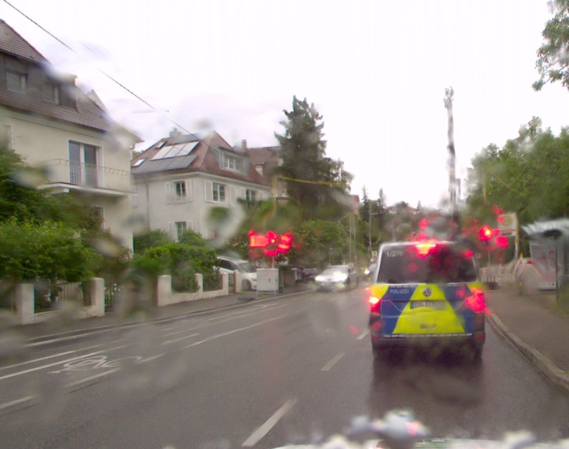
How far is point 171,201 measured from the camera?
128 feet

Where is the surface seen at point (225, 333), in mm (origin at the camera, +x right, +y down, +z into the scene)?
(-1246, 2496, 11161)

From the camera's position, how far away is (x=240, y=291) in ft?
82.5

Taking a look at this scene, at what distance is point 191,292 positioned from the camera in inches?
828

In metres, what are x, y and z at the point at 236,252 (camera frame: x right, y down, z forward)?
(-2.72, 1.85, 31.15)

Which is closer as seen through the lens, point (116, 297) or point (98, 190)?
point (116, 297)

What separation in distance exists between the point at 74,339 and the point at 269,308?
7181 mm

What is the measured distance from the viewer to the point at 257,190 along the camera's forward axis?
43344mm

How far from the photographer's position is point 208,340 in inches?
405

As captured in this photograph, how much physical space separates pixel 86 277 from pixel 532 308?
13285mm

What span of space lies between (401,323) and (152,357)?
442 cm

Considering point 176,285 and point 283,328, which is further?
point 176,285

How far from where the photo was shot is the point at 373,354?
680 cm

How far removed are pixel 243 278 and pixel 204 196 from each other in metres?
11.5

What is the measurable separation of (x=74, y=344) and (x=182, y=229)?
92.2 feet

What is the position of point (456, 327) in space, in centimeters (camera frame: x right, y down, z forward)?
(259, 154, 654)

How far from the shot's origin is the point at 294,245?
29346 mm

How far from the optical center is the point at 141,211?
40.6m

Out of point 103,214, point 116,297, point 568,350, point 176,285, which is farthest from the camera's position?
point 103,214

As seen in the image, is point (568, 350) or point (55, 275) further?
point (55, 275)

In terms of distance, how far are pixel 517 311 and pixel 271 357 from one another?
25.5ft

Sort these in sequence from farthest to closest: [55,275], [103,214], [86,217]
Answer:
[103,214] > [86,217] > [55,275]

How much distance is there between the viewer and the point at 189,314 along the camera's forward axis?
16668 mm
